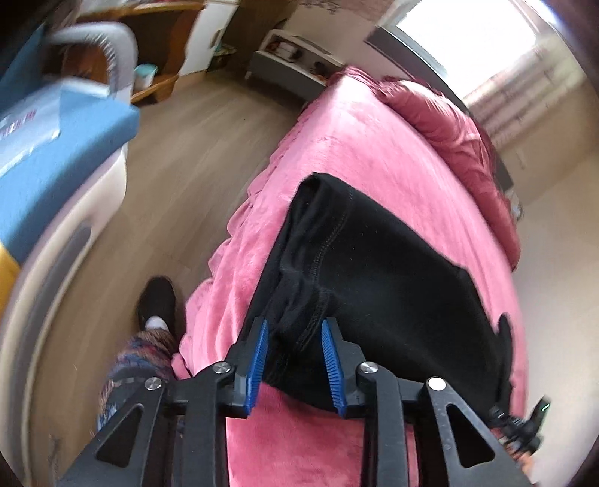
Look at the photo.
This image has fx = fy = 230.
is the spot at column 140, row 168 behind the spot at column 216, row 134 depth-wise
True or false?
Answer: False
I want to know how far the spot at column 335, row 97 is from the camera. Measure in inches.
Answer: Around 21.1 inches.
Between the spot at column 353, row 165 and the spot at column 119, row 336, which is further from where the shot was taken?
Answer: The spot at column 119, row 336, by depth.
